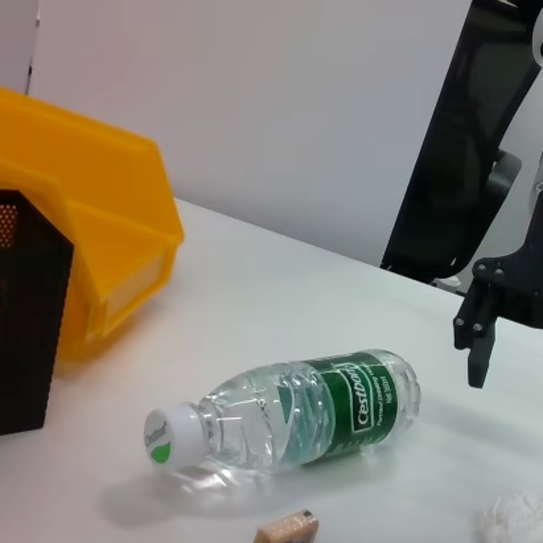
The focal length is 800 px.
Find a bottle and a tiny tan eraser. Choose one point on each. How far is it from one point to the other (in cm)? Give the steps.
Bottle: pixel (282, 415), depth ≈ 43.7 cm
Tiny tan eraser: pixel (286, 541), depth ≈ 38.2 cm
Difference across the image ≈ 5.3 cm
Depth difference = 43.7 - 38.2 = 5.5 cm
Straight-line distance = √(difference across the image² + depth difference²) = √(5.3² + 5.5²) = 7.6 cm
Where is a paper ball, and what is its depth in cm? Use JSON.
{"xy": [517, 522], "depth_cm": 43.8}
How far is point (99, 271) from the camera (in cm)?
56.6
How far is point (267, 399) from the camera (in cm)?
43.6
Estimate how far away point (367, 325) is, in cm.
69.8
